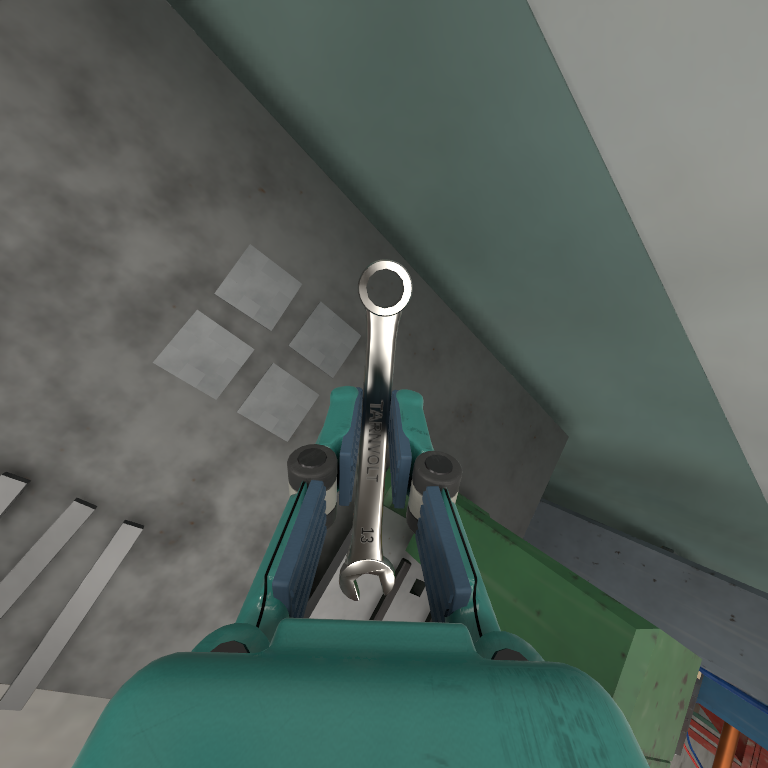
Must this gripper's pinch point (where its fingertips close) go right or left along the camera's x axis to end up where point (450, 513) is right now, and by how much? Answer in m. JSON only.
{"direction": "right", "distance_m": 0.021}

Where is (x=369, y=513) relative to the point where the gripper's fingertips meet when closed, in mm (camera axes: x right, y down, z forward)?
(-3, 44, 26)

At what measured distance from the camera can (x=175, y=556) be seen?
408mm

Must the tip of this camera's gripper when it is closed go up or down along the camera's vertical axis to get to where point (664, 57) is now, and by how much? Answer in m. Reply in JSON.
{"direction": "up", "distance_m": 0.249}

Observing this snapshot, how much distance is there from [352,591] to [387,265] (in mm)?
164

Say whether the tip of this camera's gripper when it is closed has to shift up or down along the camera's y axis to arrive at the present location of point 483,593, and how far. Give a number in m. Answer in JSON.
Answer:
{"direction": "down", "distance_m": 0.029}

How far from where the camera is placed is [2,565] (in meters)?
0.334

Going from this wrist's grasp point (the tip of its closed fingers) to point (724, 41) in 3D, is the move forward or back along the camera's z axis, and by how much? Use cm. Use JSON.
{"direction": "forward", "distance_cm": 7.6}

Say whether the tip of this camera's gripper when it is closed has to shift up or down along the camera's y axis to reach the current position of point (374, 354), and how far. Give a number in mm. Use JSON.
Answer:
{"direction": "up", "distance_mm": 32}

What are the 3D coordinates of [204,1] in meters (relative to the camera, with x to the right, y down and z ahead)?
(-0.207, -0.441, 0.378)

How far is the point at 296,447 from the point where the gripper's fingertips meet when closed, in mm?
367

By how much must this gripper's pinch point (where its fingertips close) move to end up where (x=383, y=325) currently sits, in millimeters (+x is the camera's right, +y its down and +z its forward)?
(3, -43, -1)

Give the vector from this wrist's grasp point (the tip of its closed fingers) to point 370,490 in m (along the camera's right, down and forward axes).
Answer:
(-0.003, 0.032, 0.022)

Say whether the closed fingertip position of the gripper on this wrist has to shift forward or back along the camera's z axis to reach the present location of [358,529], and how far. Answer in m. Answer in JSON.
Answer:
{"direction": "forward", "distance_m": 0.029}

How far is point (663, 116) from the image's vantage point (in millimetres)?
256

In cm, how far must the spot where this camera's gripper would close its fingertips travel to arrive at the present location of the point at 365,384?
2.1

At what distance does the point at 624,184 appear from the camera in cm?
30.9

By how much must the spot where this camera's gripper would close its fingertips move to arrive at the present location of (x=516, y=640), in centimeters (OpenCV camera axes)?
(2.8, 2.8, -7.4)
